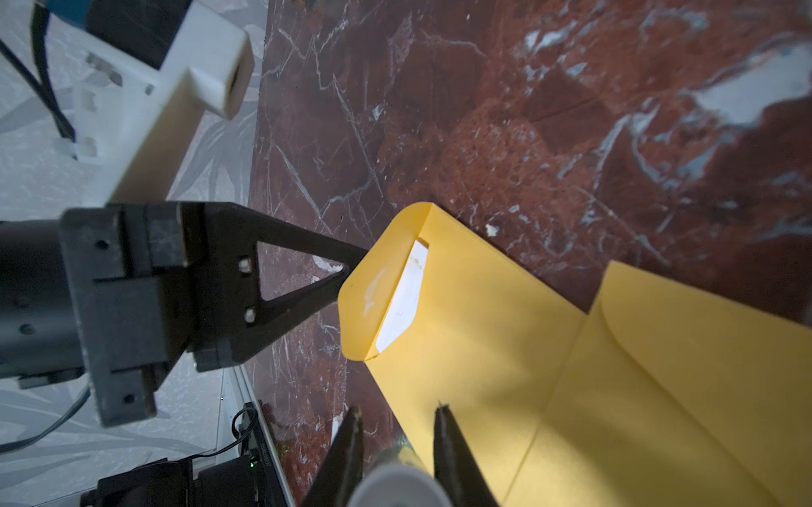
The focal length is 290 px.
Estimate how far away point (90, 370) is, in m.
0.08
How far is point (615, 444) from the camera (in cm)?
8.5
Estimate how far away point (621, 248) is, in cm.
9.0
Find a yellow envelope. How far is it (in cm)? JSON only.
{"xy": [480, 351], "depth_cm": 12.4}
